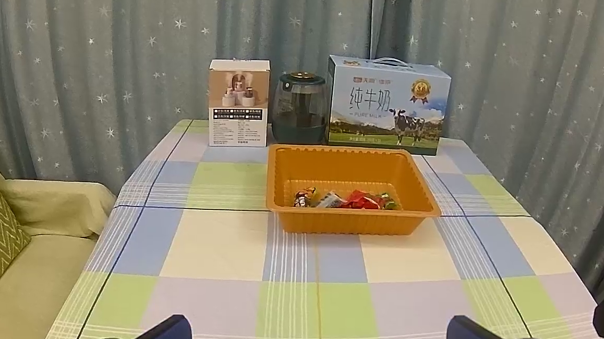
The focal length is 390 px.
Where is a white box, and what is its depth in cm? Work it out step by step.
Position in the image: (239, 84)
Opposite edges: (208, 102), (268, 102)
Size in pixels = 268 - 208 = 60 px
True size ≈ 13.2 cm
Depth = focal length * true size / size in pixels = 390 * 13.2 / 60 = 85.8 cm
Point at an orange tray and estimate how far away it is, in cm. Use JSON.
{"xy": [343, 171], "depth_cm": 74.3}
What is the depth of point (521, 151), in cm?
116.8
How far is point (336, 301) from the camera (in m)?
0.505
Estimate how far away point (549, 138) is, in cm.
118.5
